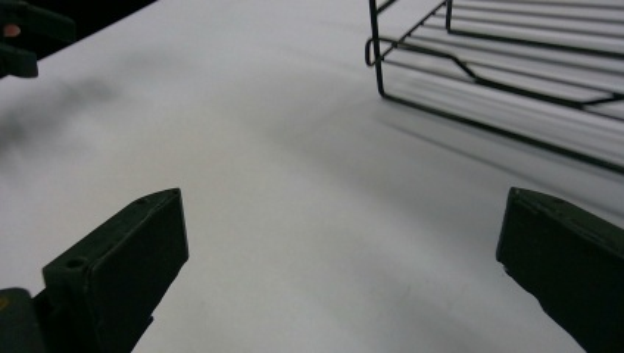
| farther of the point at x=259, y=161 and the point at x=200, y=247 | the point at x=259, y=161 |
| the point at x=433, y=314 camera range | 14 centimeters |
| measured depth of the point at x=19, y=194 | 27 centimeters |
| the point at x=618, y=133 distance from lens | 18 centimeters |
